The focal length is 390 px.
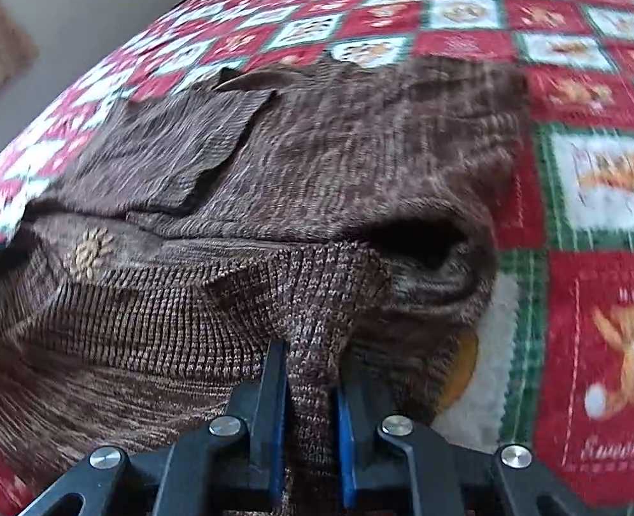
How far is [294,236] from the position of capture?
169mm

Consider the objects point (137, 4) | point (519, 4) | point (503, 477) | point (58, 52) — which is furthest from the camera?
point (137, 4)

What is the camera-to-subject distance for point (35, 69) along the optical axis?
1.199 m

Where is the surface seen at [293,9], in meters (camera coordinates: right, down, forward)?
(-0.033, -0.367, 0.492)

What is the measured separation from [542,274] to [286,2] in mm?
604

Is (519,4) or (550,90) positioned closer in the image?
(550,90)

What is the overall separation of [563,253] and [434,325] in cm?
6.4

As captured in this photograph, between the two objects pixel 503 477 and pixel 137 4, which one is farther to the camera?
pixel 137 4

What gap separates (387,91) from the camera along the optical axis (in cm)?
22.1

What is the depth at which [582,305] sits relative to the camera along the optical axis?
11.6cm

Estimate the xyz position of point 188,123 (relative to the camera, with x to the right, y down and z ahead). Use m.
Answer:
(-0.107, -0.113, 0.301)

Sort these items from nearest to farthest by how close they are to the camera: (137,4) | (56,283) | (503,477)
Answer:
1. (503,477)
2. (56,283)
3. (137,4)

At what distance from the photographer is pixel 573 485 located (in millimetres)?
83

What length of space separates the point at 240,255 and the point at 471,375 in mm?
112

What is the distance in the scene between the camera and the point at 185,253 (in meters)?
0.195

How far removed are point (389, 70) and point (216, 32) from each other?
408 mm

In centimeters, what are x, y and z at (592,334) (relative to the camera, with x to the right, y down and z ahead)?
(9.5, 2.7, 10.8)

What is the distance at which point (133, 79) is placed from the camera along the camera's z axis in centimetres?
52.4

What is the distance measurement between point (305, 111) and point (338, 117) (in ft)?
0.107

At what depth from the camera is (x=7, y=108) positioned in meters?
1.123

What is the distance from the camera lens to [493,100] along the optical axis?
0.185 meters

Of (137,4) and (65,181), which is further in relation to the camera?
(137,4)

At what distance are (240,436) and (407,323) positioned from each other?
0.072 metres
